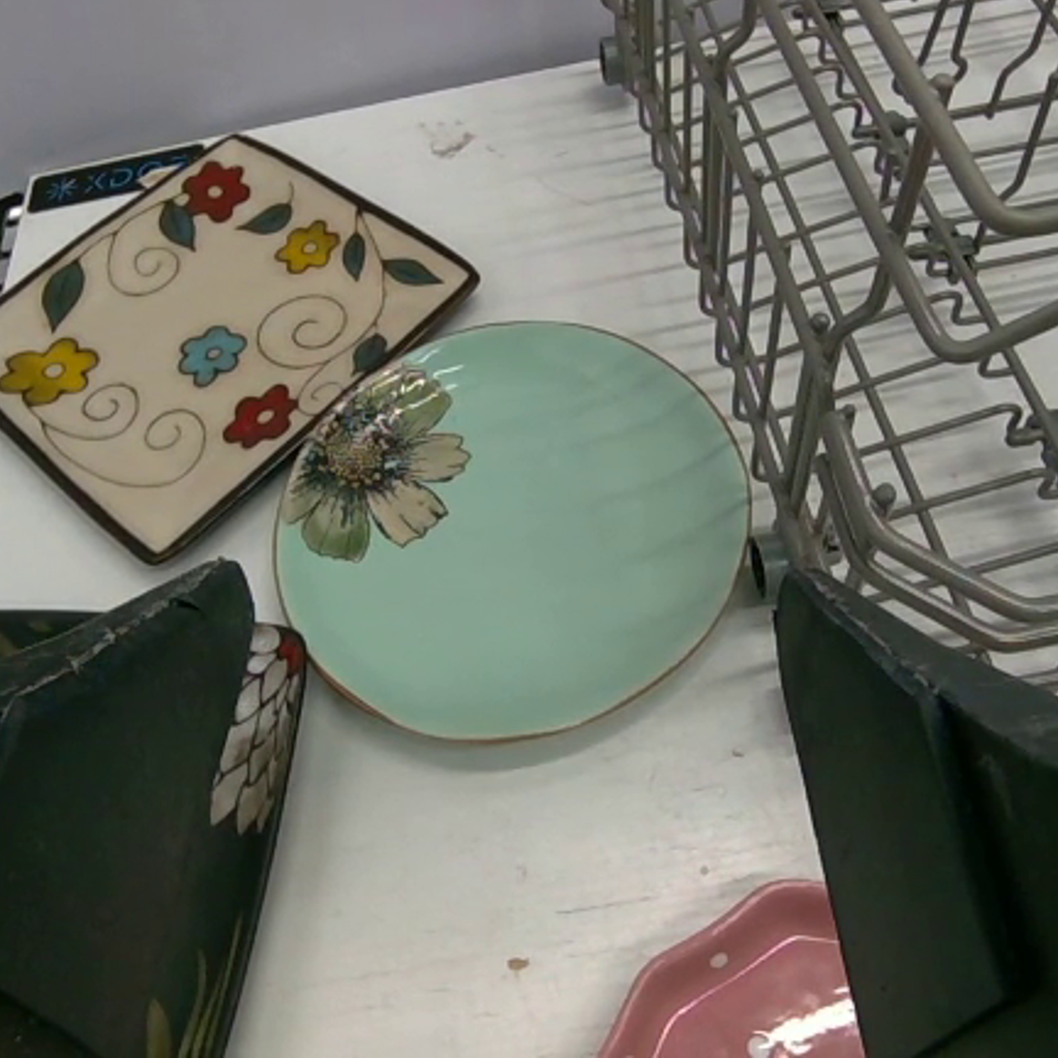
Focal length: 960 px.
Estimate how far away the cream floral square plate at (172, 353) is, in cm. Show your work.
True size: about 21.6 cm
Edges: (42, 466), (348, 191)
Apparent size = sqrt((348 - 42)^2 + (466 - 191)^2) = 411 px
Depth = focal length * true size / apparent size = 960 * 21.6 / 411 = 50.5 cm
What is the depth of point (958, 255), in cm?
43.7
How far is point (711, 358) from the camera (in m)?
0.448
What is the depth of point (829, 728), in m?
0.120
